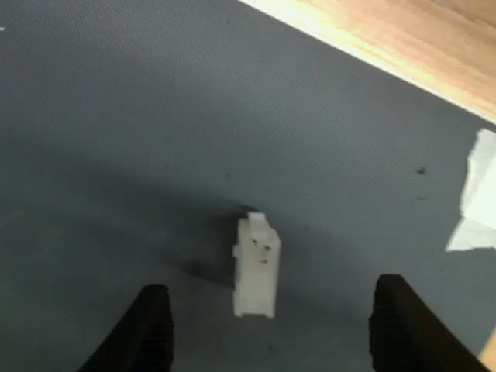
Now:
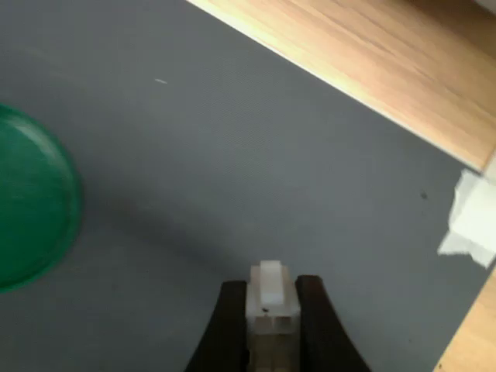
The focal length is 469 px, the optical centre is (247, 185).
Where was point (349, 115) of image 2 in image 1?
[302, 59]
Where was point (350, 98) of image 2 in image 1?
[301, 33]
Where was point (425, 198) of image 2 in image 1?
[424, 173]
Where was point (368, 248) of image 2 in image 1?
[344, 250]
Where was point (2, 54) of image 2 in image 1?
out of view
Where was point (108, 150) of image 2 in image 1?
out of view
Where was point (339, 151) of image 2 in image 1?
[290, 115]
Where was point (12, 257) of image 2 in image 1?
out of view
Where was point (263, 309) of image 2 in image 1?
moved
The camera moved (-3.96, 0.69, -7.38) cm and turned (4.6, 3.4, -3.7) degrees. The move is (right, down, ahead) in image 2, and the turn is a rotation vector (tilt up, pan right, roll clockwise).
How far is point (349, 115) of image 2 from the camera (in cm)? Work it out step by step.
Same point in image 1: (302, 59)
Lens distortion: small
With the camera's turn undone = (302, 59) rotated by (-4.6, -3.4, 3.7) degrees = (280, 102)
Parallax in x = 280 - 349 = -69 px
Pixels from centre = 280 - 247 = 33 px
Depth = (focal length * move right - pixels from centre * move ahead) / parallax = (469 * (-3.96) - 33 * (-7.38)) / (-69) = (-1857.24 - (-243.54)) / (-69) = -1613.7 / (-69) = 23.4 cm
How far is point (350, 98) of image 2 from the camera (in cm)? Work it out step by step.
Same point in image 1: (301, 33)
Lens distortion: small
With the camera's turn undone = (301, 33) rotated by (-4.6, -3.4, 3.7) degrees = (280, 77)
Parallax in x = 280 - 350 = -70 px
Pixels from centre = 280 - 247 = 33 px
Depth = (focal length * move right - pixels from centre * move ahead) / parallax = (469 * (-3.96) - 33 * (-7.38)) / (-70) = (-1857.24 - (-243.54)) / (-70) = -1613.7 / (-70) = 23.1 cm
